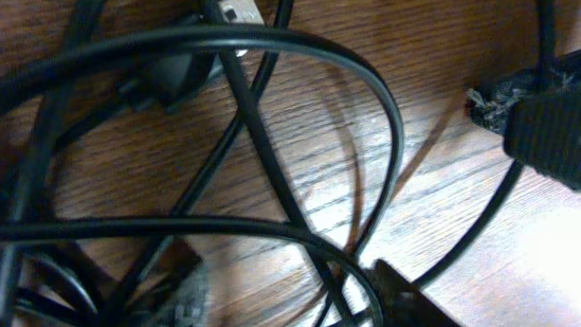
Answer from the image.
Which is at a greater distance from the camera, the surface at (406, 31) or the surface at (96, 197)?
Of the surface at (406, 31) and the surface at (96, 197), the one farther from the camera is the surface at (406, 31).
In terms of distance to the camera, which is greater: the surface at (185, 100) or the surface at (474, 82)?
Comparing the surface at (185, 100) with the surface at (474, 82), the object at greater depth is the surface at (474, 82).
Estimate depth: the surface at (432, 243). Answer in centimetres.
Seen from the camera, the surface at (432, 243) lies at a depth of 14.8 cm.
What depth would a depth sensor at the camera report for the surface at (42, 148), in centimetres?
Along the camera's viewing axis, the surface at (42, 148) is 6.7 cm out.
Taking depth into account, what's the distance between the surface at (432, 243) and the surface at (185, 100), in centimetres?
The vector from the surface at (432, 243) to the surface at (185, 100) has a length of 12.0 cm.
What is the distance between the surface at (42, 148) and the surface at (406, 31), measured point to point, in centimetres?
Measured in 3D, the distance from the surface at (42, 148) to the surface at (406, 31) is 10.1 cm.
